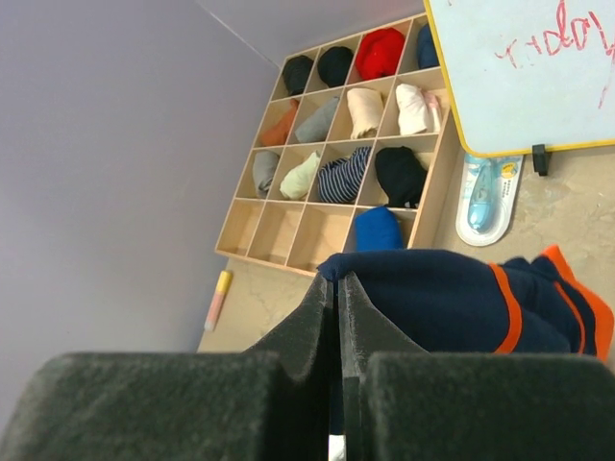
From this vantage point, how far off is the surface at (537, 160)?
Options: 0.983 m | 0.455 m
0.455 m
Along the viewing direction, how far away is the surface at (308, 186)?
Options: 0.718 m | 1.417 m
0.718 m
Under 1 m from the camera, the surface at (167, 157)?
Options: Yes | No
Yes
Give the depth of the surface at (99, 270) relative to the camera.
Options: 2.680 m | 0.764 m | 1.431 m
0.764 m
